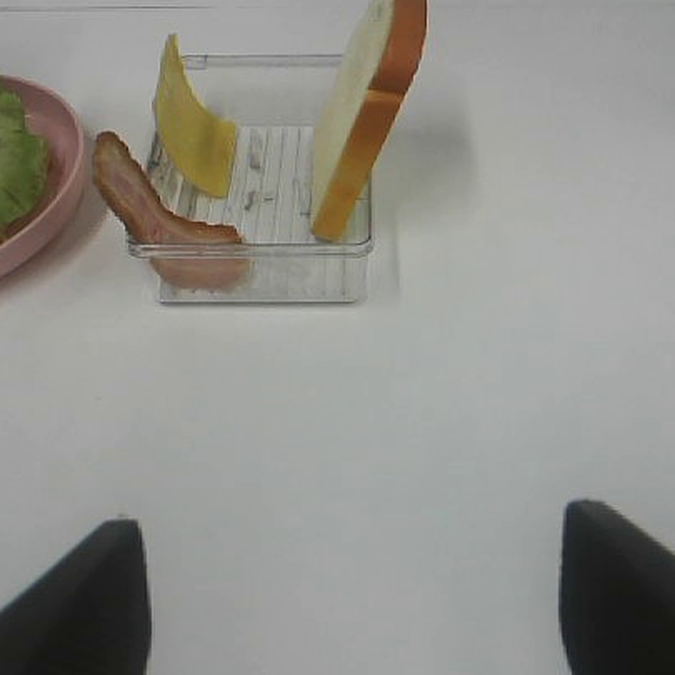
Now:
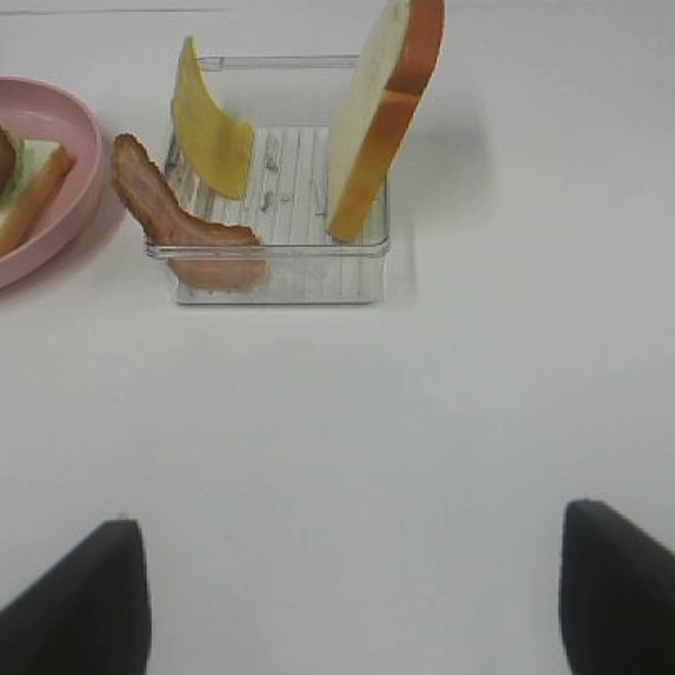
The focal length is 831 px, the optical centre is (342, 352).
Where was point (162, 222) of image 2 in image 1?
[144, 220]
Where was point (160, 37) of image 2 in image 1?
[143, 34]
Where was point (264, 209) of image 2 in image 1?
[247, 207]
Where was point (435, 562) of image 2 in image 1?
[418, 561]
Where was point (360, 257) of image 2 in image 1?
[344, 256]
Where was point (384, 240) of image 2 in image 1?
[367, 239]
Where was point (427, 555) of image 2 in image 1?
[410, 554]
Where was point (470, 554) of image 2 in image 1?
[453, 552]
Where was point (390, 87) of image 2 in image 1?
[374, 86]
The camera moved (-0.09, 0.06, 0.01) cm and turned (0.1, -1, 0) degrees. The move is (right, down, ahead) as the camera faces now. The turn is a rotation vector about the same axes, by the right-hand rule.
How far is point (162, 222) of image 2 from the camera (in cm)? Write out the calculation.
Same point in image 1: (144, 220)
Lens distortion: small
Corrected for the turn = (144, 220) rotated by (-0.1, 1, 0) degrees = (159, 222)
Parallax in x = 159 − 162 = -3 px, too small to triangulate
Depth by eye ≈ 44.9 cm
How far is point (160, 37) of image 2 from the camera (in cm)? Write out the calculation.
Same point in image 1: (143, 34)
Lens distortion: small
Corrected for the turn = (143, 34) rotated by (-0.1, 1, 0) degrees = (158, 37)
Parallax in x = 158 − 160 = -2 px, too small to triangulate
Depth by eye ≈ 65.8 cm
